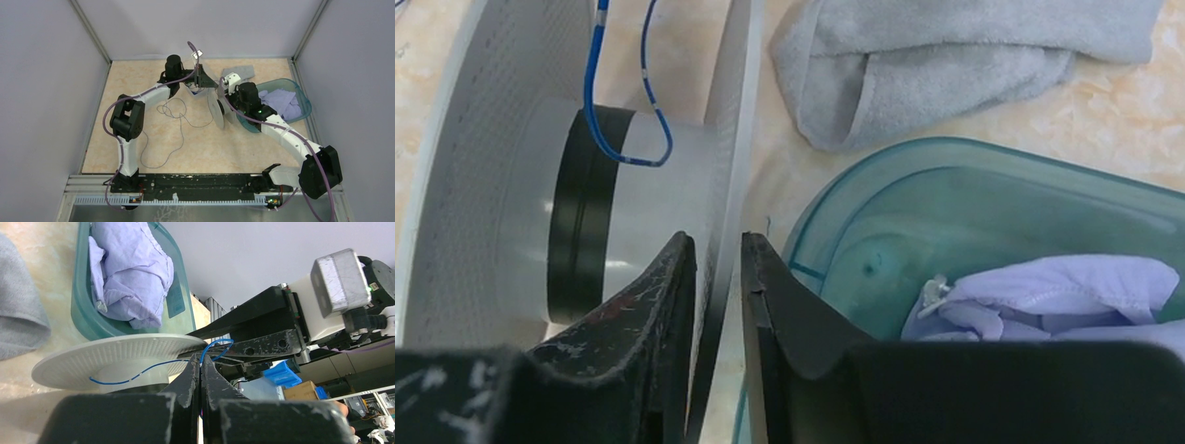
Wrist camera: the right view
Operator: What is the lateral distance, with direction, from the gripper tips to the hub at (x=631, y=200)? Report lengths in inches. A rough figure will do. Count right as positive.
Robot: -1
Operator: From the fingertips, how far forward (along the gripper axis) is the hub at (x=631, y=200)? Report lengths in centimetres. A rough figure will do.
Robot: 3
